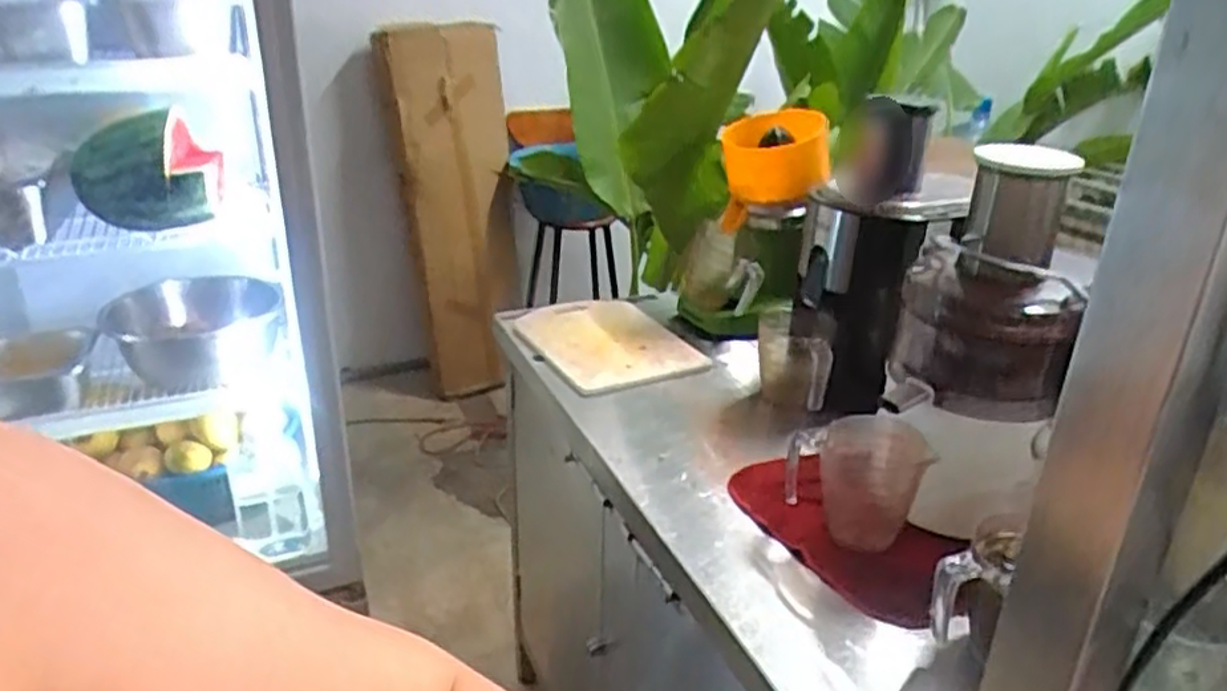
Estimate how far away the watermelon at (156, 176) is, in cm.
120.3
